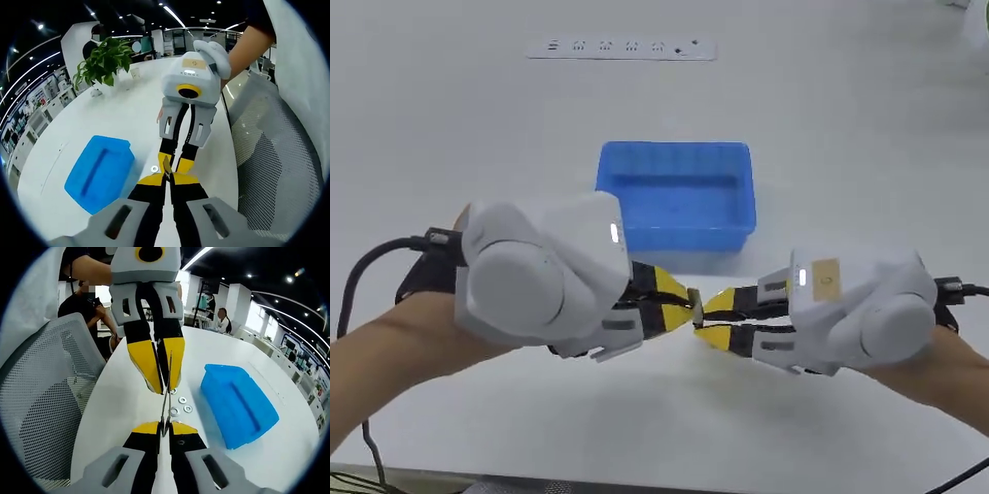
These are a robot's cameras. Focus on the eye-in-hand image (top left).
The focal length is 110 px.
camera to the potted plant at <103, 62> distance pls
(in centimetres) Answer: 38.3 centimetres
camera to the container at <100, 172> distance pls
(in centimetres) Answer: 20.9 centimetres
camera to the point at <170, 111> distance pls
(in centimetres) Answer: 16.3 centimetres
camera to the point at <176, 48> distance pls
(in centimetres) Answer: 516.0 centimetres
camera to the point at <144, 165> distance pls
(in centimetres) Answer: 22.2 centimetres
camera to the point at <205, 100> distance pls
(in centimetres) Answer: 12.6 centimetres
